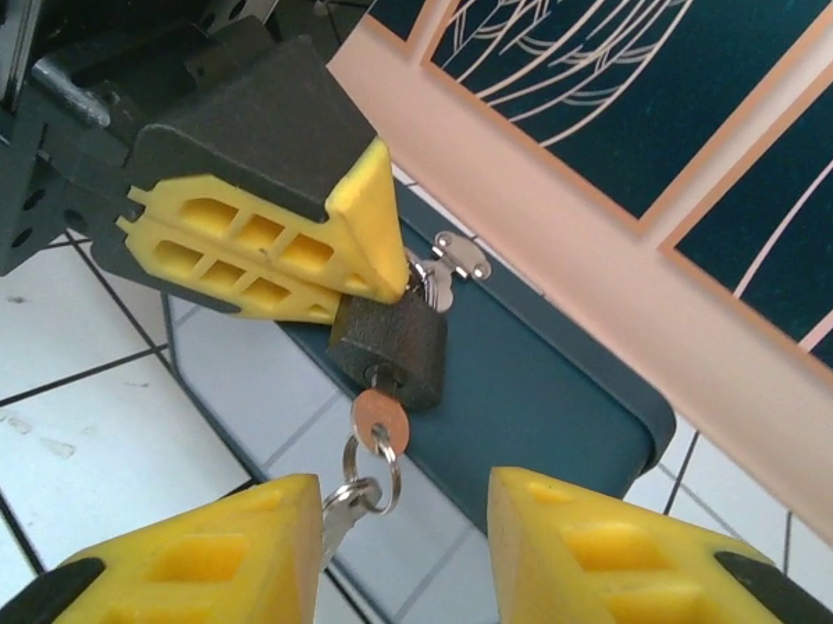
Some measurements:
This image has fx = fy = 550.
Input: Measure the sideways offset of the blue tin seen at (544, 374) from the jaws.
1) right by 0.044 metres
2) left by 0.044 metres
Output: 1) right by 0.044 metres
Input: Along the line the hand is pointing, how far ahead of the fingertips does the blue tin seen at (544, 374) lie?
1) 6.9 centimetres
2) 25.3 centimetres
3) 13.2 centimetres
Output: 1) 6.9 centimetres
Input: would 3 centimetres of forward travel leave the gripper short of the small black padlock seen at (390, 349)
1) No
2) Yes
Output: 2) Yes
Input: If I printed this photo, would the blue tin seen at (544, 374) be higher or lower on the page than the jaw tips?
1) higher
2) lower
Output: 1) higher
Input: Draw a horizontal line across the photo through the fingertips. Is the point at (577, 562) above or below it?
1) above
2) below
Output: 2) below
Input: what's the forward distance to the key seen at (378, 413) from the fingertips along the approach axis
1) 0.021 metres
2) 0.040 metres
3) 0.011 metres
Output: 2) 0.040 metres
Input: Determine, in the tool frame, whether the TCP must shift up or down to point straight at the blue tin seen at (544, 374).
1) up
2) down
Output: 2) down
